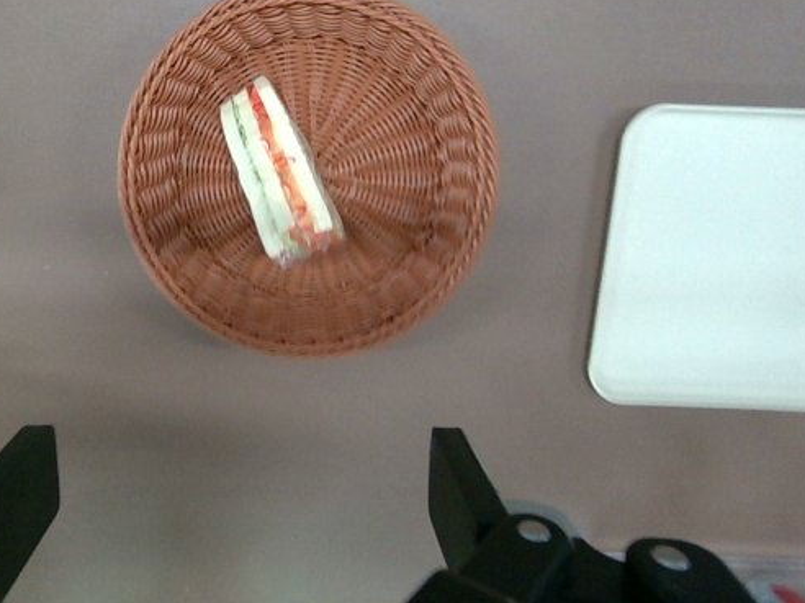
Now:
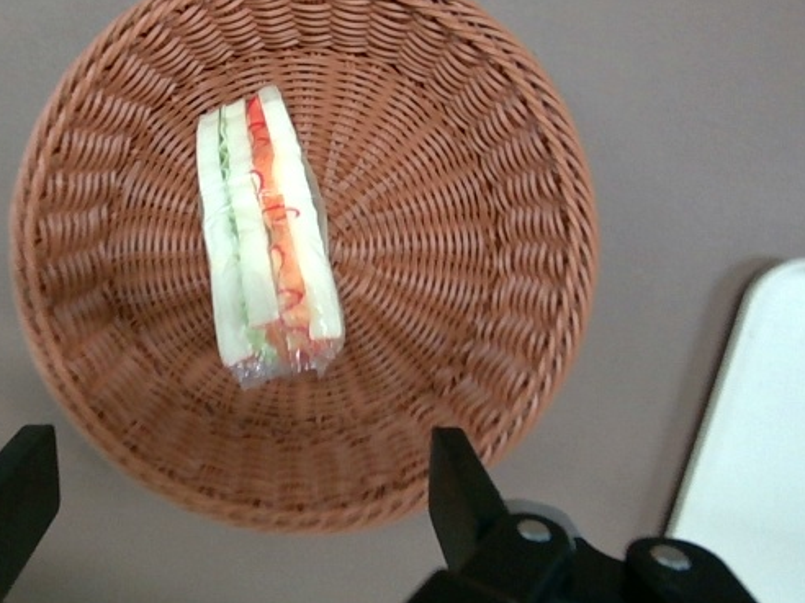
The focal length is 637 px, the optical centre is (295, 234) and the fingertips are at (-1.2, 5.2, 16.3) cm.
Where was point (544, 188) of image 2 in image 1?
[454, 102]
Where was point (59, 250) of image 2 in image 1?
[153, 213]
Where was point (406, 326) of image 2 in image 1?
[387, 211]
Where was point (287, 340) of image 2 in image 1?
[302, 237]
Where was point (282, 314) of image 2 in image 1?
[296, 222]
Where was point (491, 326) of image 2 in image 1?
[443, 199]
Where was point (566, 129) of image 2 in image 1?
[458, 62]
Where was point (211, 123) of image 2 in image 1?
[228, 110]
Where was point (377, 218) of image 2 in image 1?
[350, 145]
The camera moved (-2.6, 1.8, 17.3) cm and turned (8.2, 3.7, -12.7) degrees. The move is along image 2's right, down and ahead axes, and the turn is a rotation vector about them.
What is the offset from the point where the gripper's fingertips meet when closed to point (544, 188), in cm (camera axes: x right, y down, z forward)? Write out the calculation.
Same point in image 1: (454, 102)
Lens distortion: small
With the camera's turn undone = (454, 102) rotated by (-8.2, -3.7, 12.7) degrees = (423, 228)
Parallax in x = 423 − 544 = -121 px
Pixels from centre = 423 − 295 = 128 px
Depth = (focal length × move right − pixels from centre × move ahead) ÷ parallax = (637 × (-2.6) − 128 × 17.3) ÷ (-121) = (-1656.2 − 2214.4) ÷ (-121) = -3870.6 ÷ (-121) = 32.0 cm
Right of the camera = (x − centre x) × depth ÷ focal length = (544 − 295) × 32.0 ÷ 637 = 12.5 cm
Down from the camera = (y − centre y) × depth ÷ focal length = (188 − 234) × 32.0 ÷ 637 = -2.3 cm
Offset = (right, down, depth) − fingertips = (12.5, -2.3, 32.0) − (-1.2, 5.2, 16.3) = (13.7, -7.5, 15.7) cm
Between the fingers? no
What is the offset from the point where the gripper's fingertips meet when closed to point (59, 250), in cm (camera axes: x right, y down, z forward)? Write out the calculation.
Same point in image 1: (153, 213)
Lens distortion: small
With the camera's turn undone = (153, 213) rotated by (-8.2, -3.7, 12.7) degrees = (107, 268)
Parallax in x = 107 − 59 = 48 px
Pixels from centre = 107 − 295 = -188 px
Depth = (focal length × move right − pixels from centre × move ahead) ÷ parallax = (637 × (-2.6) − (-188) × 17.3) ÷ 48 = (-1656.2 − (-3252.4)) ÷ 48 = 1596.2 ÷ 48 = 33.3 cm
Right of the camera = (x − centre x) × depth ÷ focal length = (59 − 295) × 33.3 ÷ 637 = -12.3 cm
Down from the camera = (y − centre y) × depth ÷ focal length = (250 − 234) × 33.3 ÷ 637 = 0.8 cm
Offset = (right, down, depth) − fingertips = (-12.3, 0.8, 33.3) − (-1.2, 5.2, 16.3) = (-11.1, -4.4, 17.0) cm
Between the fingers? no
